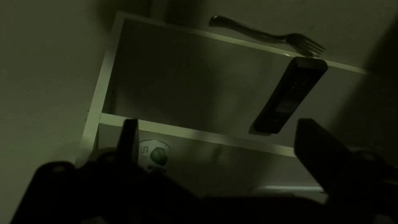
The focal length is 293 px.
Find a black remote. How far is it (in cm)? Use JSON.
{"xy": [290, 95], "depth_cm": 50.8}
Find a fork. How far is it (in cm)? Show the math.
Pixel: (264, 34)
Edge pixels: (212, 16), (324, 51)
Size in pixels = √((324 − 212)² + (51 − 16)²) = 117 px
Physical size ≈ 18.9 cm
Distance = focal length × physical size / size in pixels = 293 × 18.9 / 117 = 47.3 cm
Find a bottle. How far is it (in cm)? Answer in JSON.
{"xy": [157, 155], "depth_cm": 35.8}
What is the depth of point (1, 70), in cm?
77.8
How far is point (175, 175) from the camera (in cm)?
39.6
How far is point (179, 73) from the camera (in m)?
0.514
